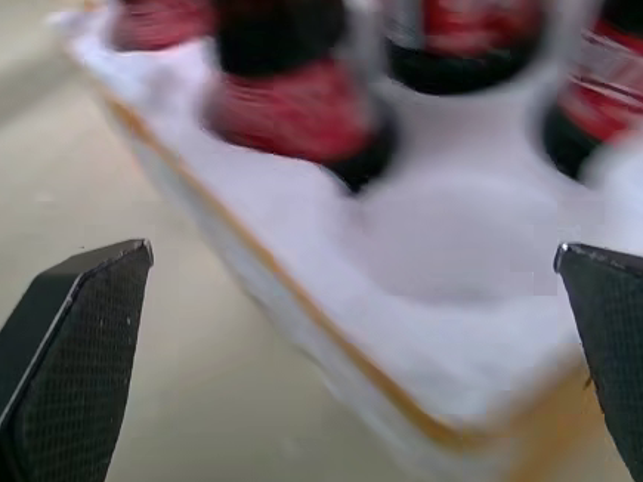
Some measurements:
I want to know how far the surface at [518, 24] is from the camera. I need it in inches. 7.8 in
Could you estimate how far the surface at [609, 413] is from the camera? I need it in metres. 0.091 m
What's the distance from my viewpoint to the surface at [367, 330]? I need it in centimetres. 13.1 cm
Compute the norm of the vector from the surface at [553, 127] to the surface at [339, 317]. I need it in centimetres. 9.1 cm
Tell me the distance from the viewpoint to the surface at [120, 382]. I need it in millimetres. 84 mm
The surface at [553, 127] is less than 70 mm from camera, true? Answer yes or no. No
